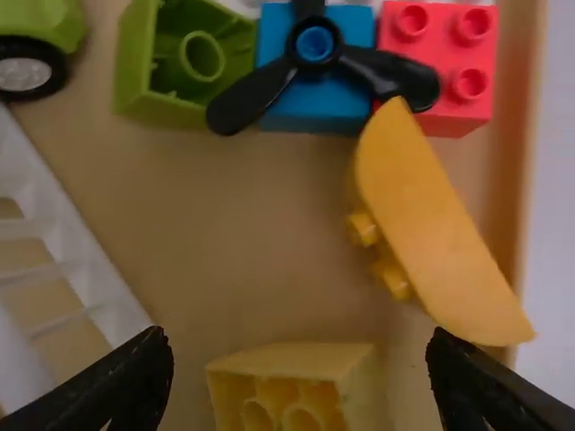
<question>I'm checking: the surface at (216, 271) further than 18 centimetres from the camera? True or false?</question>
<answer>False.</answer>
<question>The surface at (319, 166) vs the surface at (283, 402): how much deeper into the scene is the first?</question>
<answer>2.7 centimetres.</answer>
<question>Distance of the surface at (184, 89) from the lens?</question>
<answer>10.4 centimetres.</answer>
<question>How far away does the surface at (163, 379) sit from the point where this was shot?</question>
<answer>9.2 centimetres.</answer>
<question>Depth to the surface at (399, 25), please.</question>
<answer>9.5 centimetres.</answer>
